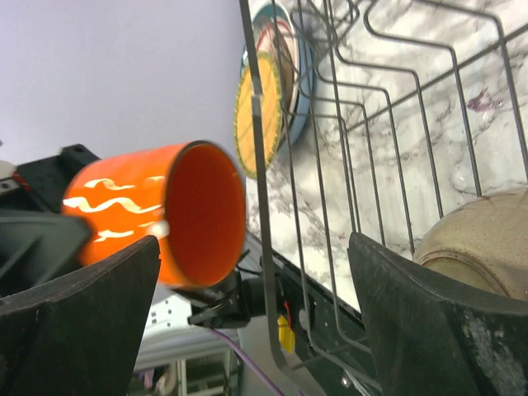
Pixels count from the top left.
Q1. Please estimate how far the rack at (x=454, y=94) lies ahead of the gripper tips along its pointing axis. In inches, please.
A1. around 5 inches

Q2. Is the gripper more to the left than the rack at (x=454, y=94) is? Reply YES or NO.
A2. YES

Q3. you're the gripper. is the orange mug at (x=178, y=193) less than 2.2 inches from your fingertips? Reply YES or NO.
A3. NO

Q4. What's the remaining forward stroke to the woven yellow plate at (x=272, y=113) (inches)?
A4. around 11 inches

